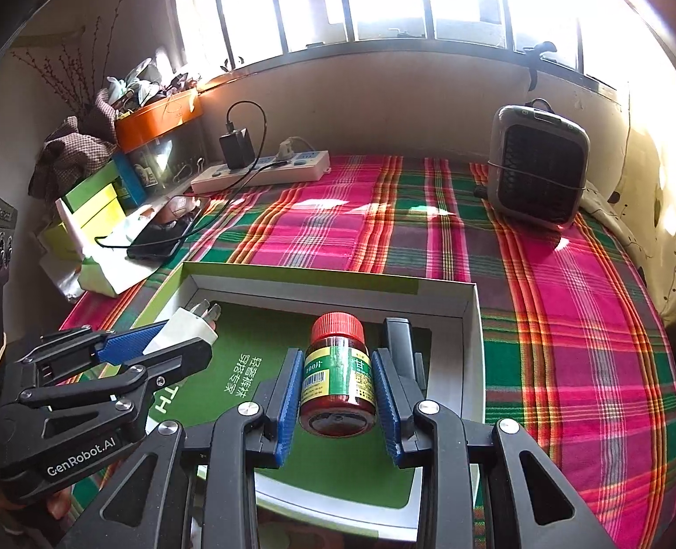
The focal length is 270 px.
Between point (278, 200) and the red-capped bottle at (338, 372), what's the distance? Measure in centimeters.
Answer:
Estimated: 30.0 centimeters.
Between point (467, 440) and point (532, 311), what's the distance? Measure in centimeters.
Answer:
Estimated: 16.1 centimeters.
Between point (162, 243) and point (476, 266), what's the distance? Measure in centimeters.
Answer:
Estimated: 35.4 centimeters.
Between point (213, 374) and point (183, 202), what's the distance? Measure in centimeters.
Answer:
Estimated: 31.7 centimeters.
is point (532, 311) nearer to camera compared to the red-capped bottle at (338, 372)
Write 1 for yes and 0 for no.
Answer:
0
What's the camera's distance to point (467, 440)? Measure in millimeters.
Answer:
I'd estimate 63 millimeters.
